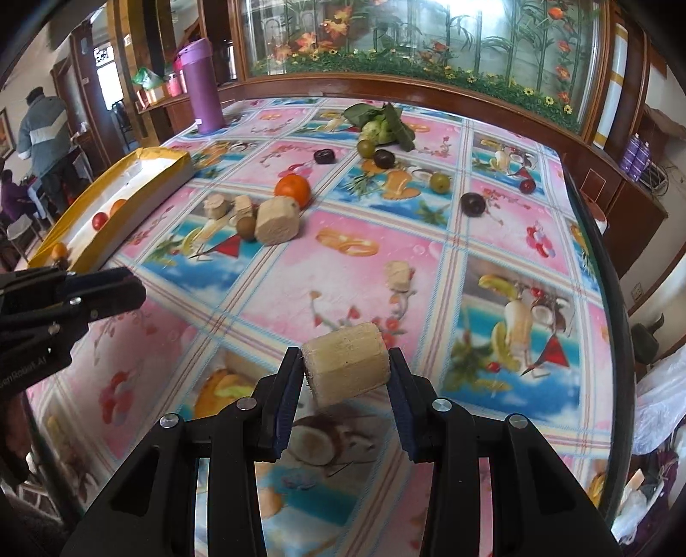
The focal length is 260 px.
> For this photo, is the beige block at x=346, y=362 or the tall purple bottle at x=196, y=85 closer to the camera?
the beige block
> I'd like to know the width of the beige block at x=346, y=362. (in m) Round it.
0.03 m
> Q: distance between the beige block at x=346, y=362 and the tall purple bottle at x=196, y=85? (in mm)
576 mm
